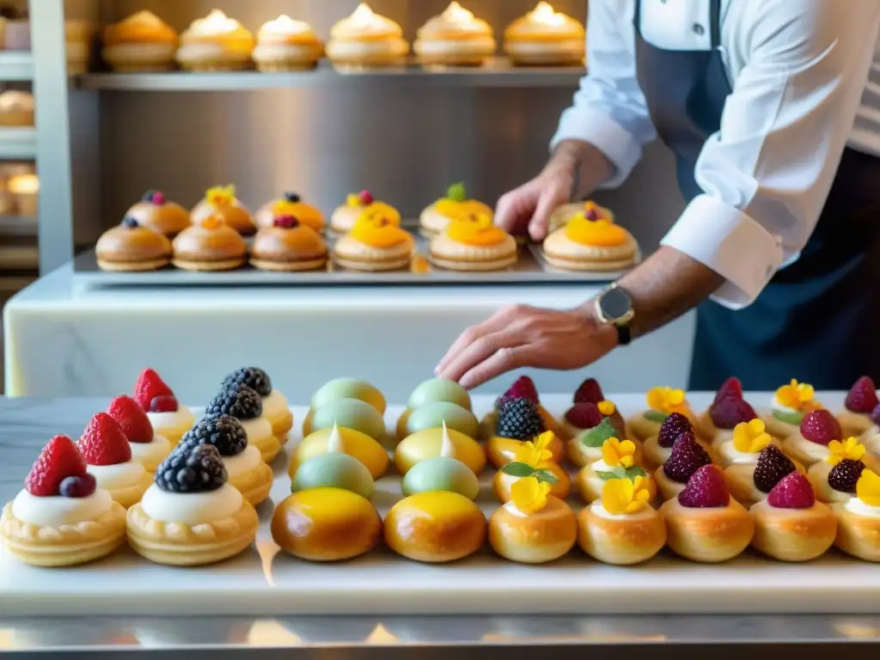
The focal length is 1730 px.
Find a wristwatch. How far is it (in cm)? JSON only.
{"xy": [615, 312], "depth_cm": 142.0}
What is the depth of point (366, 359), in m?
1.72
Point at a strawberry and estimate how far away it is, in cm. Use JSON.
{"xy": [55, 467], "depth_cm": 102.8}
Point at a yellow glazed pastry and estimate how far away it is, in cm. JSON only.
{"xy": [622, 523], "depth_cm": 103.5}
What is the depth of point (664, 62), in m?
1.68
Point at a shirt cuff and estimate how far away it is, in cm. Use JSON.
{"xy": [728, 248], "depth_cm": 140.6}
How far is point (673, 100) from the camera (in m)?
1.71
